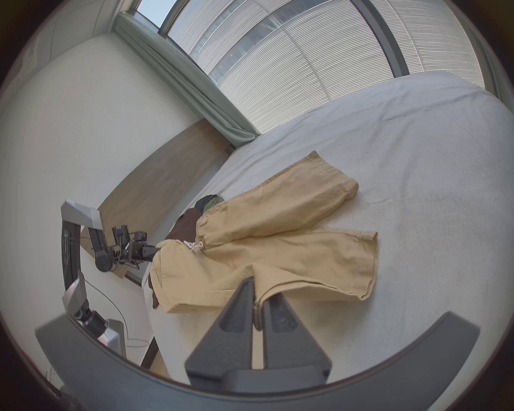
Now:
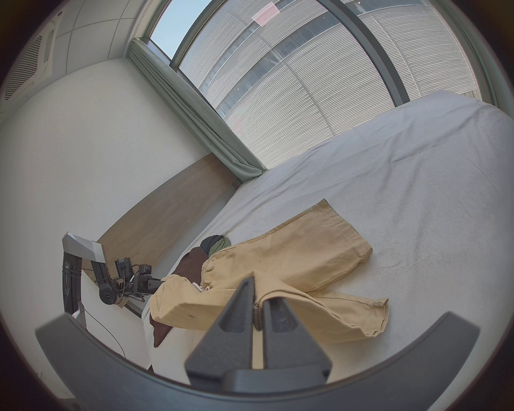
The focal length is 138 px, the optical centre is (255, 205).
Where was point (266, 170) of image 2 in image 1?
[260, 134]
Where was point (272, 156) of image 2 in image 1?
[267, 122]
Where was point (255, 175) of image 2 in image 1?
[249, 140]
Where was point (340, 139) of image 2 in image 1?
[335, 103]
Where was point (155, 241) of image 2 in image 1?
[150, 208]
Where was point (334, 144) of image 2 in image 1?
[329, 108]
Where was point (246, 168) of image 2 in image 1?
[239, 133]
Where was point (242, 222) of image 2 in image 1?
[235, 181]
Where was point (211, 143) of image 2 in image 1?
[203, 109]
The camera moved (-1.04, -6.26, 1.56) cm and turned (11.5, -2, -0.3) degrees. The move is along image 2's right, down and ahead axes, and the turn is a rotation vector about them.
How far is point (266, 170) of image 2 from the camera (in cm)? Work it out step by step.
In image 1: (260, 134)
Lens distortion: too large to triangulate
Depth ≈ 132.5 cm
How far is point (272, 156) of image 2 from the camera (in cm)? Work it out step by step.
In image 1: (267, 122)
Lens distortion: too large to triangulate
Depth ≈ 127.1 cm
